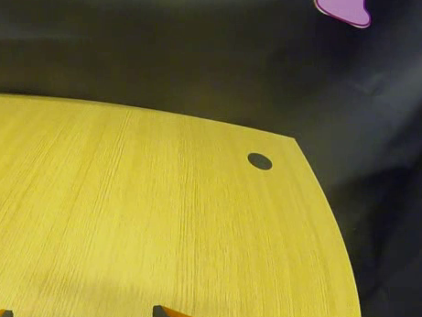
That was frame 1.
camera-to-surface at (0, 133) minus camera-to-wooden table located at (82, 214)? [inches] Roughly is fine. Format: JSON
{"estimate_in": 3}
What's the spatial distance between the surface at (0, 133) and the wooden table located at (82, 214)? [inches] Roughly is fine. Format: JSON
{"estimate_in": 11}
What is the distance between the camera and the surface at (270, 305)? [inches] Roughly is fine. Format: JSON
{"estimate_in": 13}
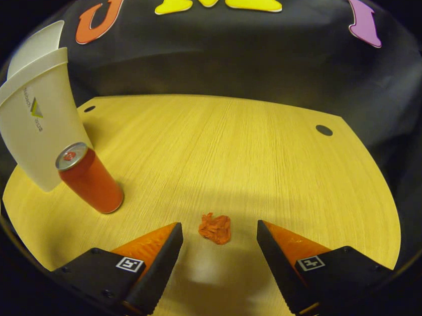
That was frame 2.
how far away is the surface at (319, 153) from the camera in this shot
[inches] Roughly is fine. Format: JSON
{"estimate_in": 11}
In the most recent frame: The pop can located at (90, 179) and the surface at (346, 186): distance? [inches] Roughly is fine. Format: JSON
{"estimate_in": 16}
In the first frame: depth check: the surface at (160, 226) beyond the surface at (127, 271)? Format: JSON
{"estimate": true}
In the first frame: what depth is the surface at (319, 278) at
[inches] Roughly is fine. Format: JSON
{"estimate_in": 16}
